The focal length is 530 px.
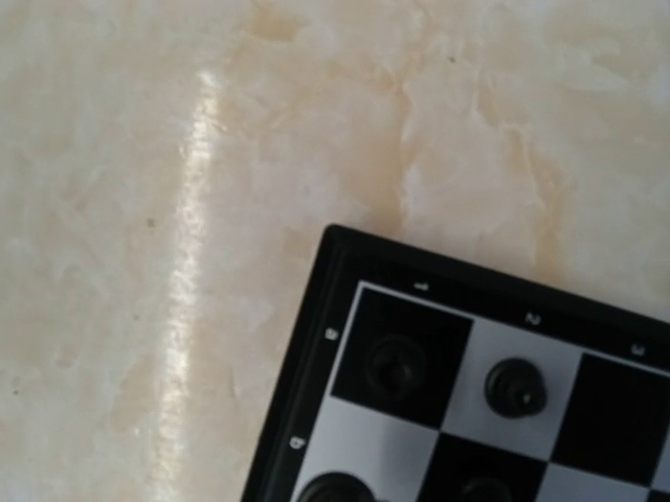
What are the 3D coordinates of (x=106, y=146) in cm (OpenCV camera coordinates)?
(-7.9, -3.7, 17.8)

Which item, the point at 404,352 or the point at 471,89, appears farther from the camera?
the point at 471,89

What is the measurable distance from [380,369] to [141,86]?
0.127 meters

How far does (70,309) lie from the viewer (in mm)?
174

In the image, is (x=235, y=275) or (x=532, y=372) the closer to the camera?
(x=532, y=372)

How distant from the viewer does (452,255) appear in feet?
0.522

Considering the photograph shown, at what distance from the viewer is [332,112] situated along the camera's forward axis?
0.169m

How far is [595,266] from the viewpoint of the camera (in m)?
0.153

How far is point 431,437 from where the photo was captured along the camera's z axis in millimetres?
139

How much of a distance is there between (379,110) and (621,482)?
13.2 cm

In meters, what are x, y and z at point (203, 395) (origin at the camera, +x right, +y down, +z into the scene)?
(-0.040, 0.046, 0.165)

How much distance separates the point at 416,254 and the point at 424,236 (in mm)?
17

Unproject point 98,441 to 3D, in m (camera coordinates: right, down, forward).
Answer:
(-0.079, 0.065, 0.168)

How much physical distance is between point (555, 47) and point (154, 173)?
0.461 feet

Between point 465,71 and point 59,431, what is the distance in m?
0.184

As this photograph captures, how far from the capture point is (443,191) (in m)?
0.162

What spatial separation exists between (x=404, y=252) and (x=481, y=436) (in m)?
0.054

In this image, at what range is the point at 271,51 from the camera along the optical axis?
0.174m

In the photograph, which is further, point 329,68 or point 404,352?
point 329,68

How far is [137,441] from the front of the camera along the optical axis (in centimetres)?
16.6

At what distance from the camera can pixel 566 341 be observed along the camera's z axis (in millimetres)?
137
